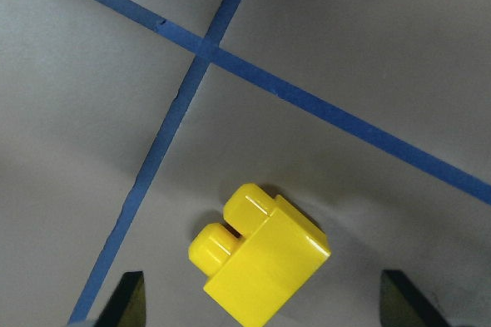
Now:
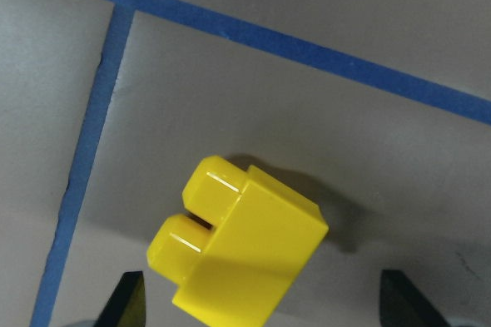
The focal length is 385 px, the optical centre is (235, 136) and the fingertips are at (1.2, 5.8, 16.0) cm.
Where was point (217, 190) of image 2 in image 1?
[251, 211]
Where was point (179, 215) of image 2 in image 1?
[218, 223]
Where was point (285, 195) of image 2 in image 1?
[302, 222]
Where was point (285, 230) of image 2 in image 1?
[298, 249]
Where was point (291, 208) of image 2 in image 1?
[306, 234]
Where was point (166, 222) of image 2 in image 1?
[206, 226]
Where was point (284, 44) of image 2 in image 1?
[319, 107]
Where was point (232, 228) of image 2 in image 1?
[257, 241]
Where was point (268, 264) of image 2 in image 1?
[282, 273]
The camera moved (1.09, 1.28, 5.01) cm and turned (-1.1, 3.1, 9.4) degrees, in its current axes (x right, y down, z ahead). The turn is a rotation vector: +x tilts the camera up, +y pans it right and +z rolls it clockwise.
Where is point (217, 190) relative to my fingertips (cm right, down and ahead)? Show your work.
In image 1: (251, 211)
Lens distortion: small
Corrected for the turn = (251, 211) rotated by (1.1, -3.1, -9.4) degrees = (242, 201)
Parallax in x = 242 - 217 = 25 px
Pixels from centre = 242 - 235 = 7 px
Depth = (focal length × move right - pixels from centre × move ahead) / parallax = (385 × 1.09 - 7 × 5.01) / 25 = (419.65 - 35.07) / 25 = 384.58 / 25 = 15.4 cm
Right of the camera = (x - centre x) × depth / focal length = (217 - 235) × 15.4 / 385 = -0.7 cm
Down from the camera = (y - centre y) × depth / focal length = (190 - 136) × 15.4 / 385 = 2.2 cm
From the fingertips = (right, down, depth) - fingertips = (-0.7, 2.2, 15.4) - (1.2, 5.8, 16.0) = (-1.9, -3.6, -0.6) cm
Would the fingertips close on that exact spot? no
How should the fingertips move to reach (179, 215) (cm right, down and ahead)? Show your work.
In image 1: (218, 223)
Lens distortion: small
Corrected for the turn = (218, 223) rotated by (1.1, -3.1, -9.4) degrees = (211, 219)
Parallax in x = 211 - 179 = 32 px
Pixels from centre = 211 - 235 = -24 px
Depth = (focal length × move right - pixels from centre × move ahead) / parallax = (385 × 1.09 - (-24) × 5.01) / 32 = (419.65 - (-120.24)) / 32 = 539.89 / 32 = 16.9 cm
Right of the camera = (x - centre x) × depth / focal length = (179 - 235) × 16.9 / 385 = -2.5 cm
Down from the camera = (y - centre y) × depth / focal length = (215 - 136) × 16.9 / 385 = 3.5 cm
From the fingertips = (right, down, depth) - fingertips = (-2.5, 3.5, 16.9) - (1.2, 5.8, 16.0) = (-3.7, -2.3, 0.9) cm
Would the fingertips close on that exact spot? no
